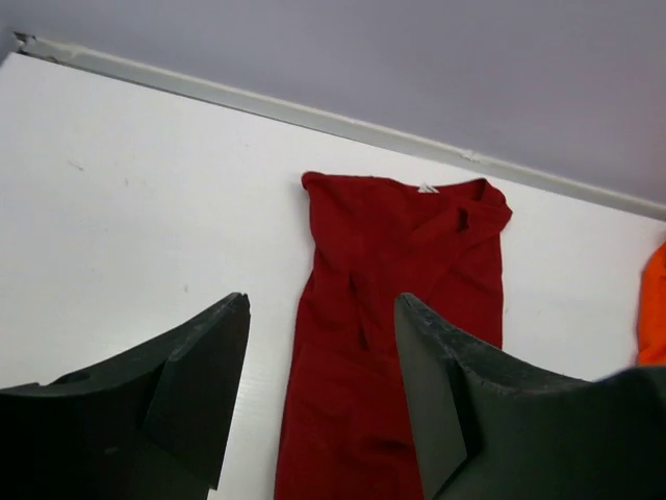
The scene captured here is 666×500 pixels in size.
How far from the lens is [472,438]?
0.064 metres

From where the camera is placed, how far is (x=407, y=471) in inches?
15.11

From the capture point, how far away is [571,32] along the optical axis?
39.6 cm

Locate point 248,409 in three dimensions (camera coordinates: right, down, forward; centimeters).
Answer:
(-8.4, 14.7, 38.7)

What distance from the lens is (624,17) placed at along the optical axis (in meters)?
0.376

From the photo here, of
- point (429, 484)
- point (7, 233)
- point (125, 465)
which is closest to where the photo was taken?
point (125, 465)

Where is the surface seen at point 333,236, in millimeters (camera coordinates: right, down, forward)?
(-3, -21, 459)

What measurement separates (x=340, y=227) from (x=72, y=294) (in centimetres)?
28.2

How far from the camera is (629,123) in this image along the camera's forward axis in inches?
19.18

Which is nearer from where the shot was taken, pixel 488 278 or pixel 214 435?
pixel 214 435

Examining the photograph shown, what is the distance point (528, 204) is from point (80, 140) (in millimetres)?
568

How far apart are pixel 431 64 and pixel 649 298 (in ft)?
1.354

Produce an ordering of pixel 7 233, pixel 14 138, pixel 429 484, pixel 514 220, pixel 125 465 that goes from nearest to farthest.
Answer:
1. pixel 125 465
2. pixel 429 484
3. pixel 7 233
4. pixel 14 138
5. pixel 514 220

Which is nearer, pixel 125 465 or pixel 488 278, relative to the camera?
pixel 125 465

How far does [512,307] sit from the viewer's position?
0.489m

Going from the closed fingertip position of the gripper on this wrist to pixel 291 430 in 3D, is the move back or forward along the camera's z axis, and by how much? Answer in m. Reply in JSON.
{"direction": "forward", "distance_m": 0.230}

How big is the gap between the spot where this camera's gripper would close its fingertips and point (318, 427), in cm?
27.6

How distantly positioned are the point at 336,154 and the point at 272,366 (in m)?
0.275

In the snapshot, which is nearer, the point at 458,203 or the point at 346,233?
the point at 346,233

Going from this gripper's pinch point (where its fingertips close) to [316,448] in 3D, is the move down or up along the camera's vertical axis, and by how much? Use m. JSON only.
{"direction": "down", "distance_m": 0.163}

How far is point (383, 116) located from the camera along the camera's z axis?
545 millimetres

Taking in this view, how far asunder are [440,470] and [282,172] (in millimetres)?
448

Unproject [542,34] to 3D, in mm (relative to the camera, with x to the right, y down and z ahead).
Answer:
(207, -221, 403)

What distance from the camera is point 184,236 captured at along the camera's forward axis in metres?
0.441

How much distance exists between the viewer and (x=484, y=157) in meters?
0.580

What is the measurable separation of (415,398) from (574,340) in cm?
47.0

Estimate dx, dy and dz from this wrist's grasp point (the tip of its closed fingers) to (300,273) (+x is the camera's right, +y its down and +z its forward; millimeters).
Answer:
(-34, 3, 302)
